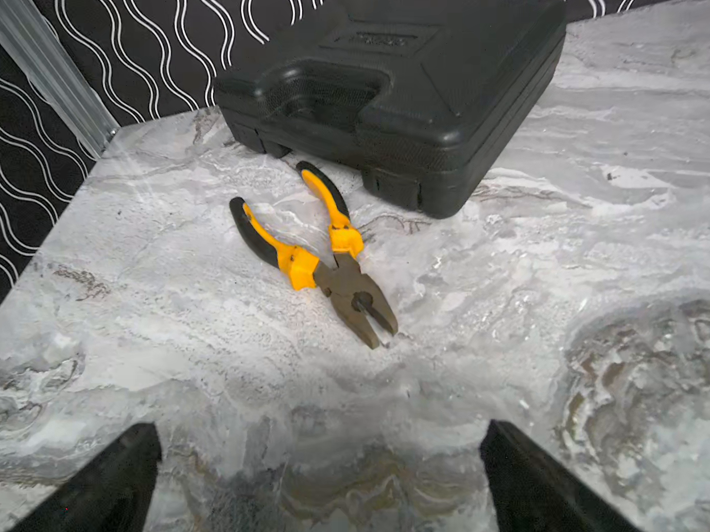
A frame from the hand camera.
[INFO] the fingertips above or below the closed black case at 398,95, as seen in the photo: Below.
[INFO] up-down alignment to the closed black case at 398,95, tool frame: Up by 3in.
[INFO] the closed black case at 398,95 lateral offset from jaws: Right by 2in.
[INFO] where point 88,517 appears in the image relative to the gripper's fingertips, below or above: Below.
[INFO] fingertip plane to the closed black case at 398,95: 7in.
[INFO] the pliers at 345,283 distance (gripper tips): 4in.
